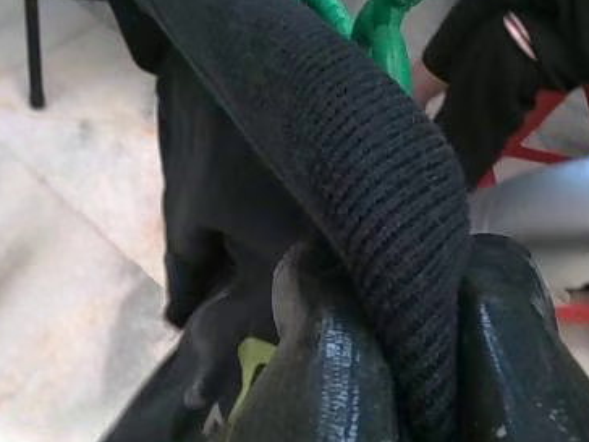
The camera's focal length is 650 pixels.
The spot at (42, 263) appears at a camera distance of 943 millimeters.
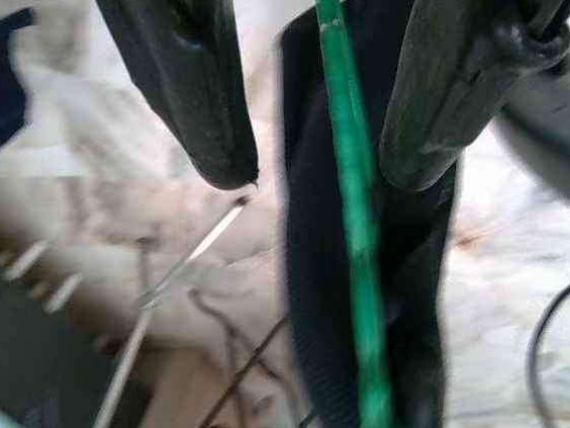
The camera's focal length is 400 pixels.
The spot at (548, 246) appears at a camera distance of 995 millimeters.
